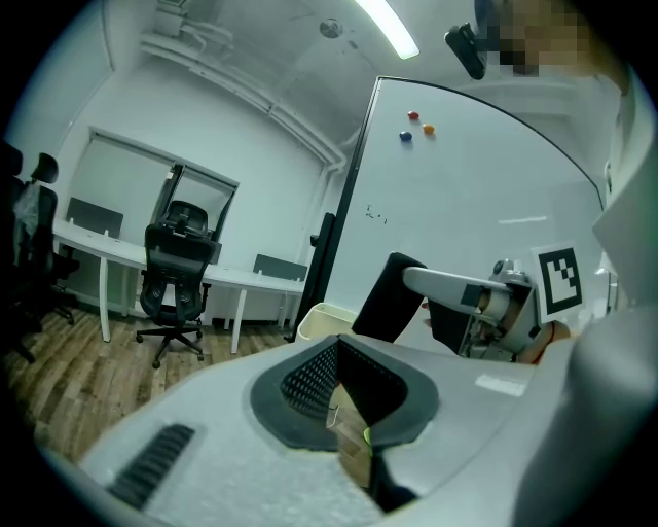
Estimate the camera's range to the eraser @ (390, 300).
Around 165 millimetres
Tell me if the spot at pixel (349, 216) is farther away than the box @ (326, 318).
Yes
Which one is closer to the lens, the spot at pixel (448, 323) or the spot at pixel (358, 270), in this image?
The spot at pixel (448, 323)
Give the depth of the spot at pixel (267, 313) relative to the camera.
Around 2161 millimetres
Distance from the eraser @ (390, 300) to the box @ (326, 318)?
Around 110 millimetres
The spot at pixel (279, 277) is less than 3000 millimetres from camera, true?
Yes
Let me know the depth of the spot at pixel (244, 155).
Around 1615 millimetres
